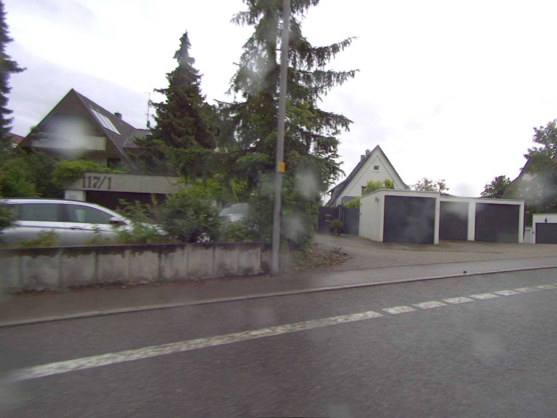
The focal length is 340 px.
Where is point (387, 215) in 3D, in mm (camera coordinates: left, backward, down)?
(-5565, -17162, 296)

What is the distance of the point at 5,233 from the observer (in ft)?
21.4

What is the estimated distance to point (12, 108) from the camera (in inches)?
883

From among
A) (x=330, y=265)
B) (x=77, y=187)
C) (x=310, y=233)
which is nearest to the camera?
(x=330, y=265)

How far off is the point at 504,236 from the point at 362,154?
74.4 ft

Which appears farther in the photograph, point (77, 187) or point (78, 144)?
point (78, 144)

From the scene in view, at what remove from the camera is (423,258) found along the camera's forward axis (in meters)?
9.59

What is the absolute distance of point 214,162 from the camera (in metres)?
9.61

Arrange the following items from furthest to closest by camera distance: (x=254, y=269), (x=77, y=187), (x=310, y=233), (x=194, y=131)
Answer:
(x=194, y=131) > (x=77, y=187) > (x=310, y=233) > (x=254, y=269)

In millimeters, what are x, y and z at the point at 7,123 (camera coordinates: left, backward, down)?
(16629, -22008, -5057)

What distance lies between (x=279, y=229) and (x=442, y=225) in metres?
15.2

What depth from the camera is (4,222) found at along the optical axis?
581cm

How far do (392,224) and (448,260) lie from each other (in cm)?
769

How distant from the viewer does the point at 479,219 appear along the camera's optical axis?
766 inches

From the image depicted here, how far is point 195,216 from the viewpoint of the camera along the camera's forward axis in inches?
266

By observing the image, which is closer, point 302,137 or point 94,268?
point 94,268

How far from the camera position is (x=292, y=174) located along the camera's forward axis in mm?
8842

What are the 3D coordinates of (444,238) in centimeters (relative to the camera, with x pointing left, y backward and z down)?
(-902, -1823, 154)

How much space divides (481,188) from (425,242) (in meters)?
33.4

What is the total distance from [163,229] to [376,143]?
31.5 meters

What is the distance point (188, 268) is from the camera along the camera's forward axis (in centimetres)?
657

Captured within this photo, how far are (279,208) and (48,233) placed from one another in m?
4.14
